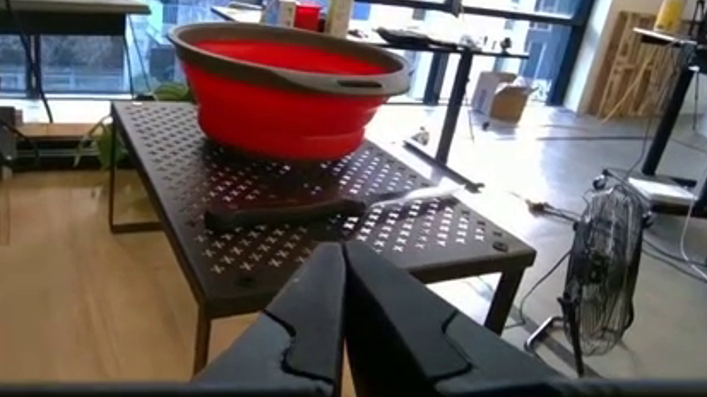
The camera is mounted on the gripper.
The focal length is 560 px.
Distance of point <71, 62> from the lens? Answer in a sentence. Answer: Point <71, 62> sits about 325 centimeters away.
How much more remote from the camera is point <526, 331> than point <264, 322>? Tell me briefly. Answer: Looks like 203 centimeters.
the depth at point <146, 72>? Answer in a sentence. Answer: It's about 356 centimeters away.
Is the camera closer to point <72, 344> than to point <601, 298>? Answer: Yes
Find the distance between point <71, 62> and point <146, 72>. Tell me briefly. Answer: ~48 centimeters
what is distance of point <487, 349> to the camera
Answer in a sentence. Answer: Point <487, 349> sits about 7 centimeters away.
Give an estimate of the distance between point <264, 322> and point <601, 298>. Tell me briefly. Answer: 199 centimeters or so.
